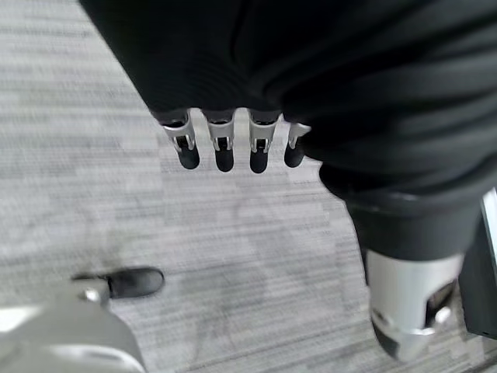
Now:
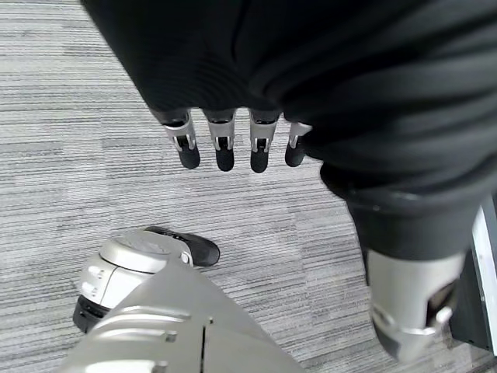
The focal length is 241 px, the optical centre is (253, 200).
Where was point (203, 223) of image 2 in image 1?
[247, 218]
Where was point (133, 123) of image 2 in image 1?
hidden
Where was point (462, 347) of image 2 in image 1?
[475, 340]
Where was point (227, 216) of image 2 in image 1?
[268, 212]
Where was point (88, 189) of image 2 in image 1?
[144, 183]
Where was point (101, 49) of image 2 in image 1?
hidden
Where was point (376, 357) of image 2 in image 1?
hidden
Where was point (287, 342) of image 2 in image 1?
[323, 333]
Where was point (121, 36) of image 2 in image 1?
on the gripper
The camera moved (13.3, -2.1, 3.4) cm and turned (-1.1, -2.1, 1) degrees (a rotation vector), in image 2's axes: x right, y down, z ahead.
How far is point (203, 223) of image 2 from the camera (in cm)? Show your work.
Same point in image 1: (247, 218)
Lens distortion: small
With the camera's turn undone = (247, 218) rotated by (1.1, 2.1, -1) degrees = (256, 213)
Shift in x = 256 - 203 = 53 px
Pixels from centre = 256 - 253 = 3 px
Depth = (focal length * move right - pixels from centre * move ahead) / shift = (241 * 13.3 - 3 * 3.4) / 53 = (3205.3 - 10.2) / 53 = 3195.1 / 53 = 60.3 cm
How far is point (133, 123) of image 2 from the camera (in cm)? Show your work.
Same point in image 1: hidden, so can't triangulate
Depth ≈ 59.2 cm
